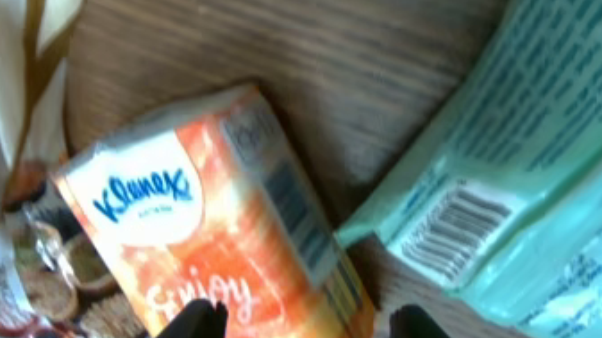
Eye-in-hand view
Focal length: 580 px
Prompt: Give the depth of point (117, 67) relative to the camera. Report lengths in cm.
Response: 15.6 cm

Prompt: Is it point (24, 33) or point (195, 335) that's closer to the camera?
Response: point (195, 335)

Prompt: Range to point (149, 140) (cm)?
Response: 12.5 cm

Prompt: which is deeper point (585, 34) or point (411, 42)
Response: point (411, 42)

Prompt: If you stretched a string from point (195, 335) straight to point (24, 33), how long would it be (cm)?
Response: 10.3 cm

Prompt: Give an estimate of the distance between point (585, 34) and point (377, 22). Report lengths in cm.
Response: 4.7 cm

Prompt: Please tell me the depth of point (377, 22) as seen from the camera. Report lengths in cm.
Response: 12.5 cm

